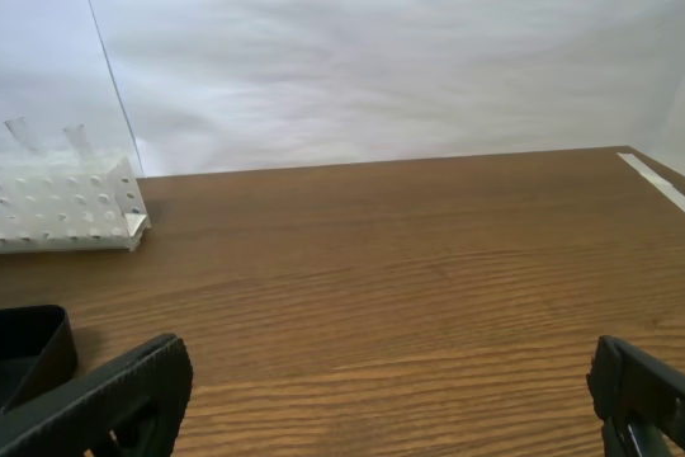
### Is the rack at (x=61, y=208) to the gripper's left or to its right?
Left

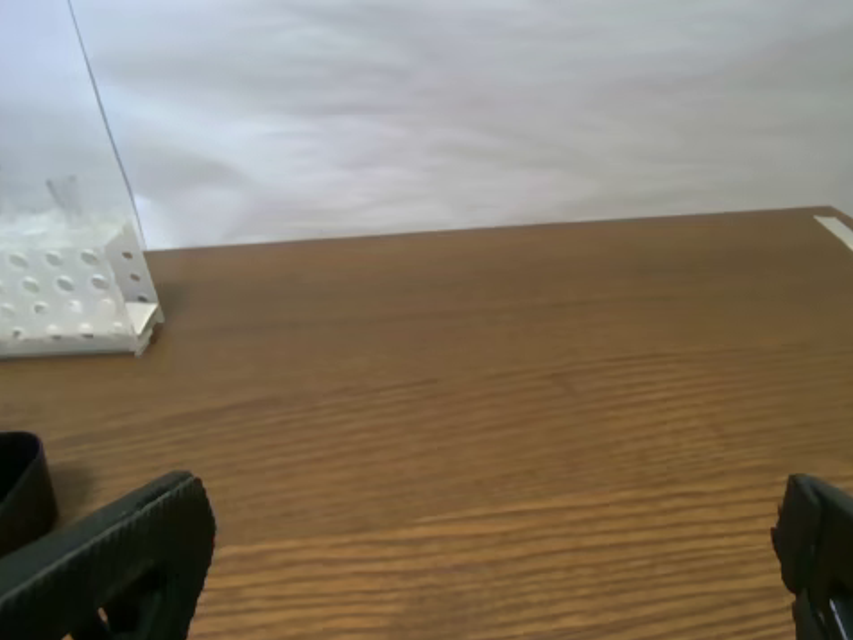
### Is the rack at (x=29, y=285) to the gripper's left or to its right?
Left

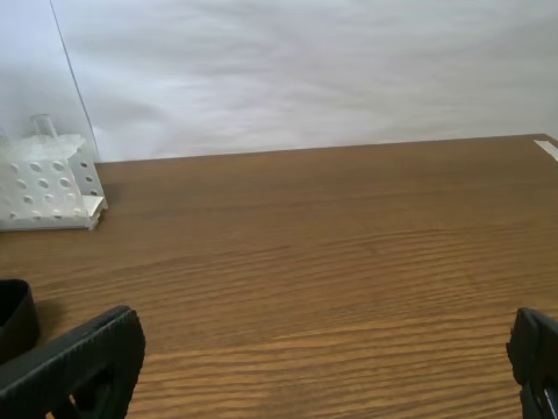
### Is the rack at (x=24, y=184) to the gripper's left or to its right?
Left

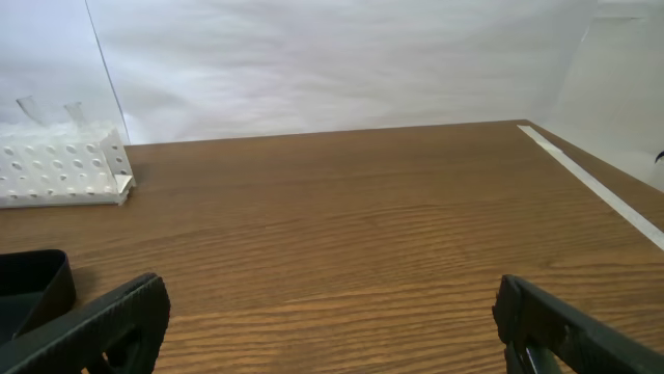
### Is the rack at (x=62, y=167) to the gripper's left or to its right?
Left

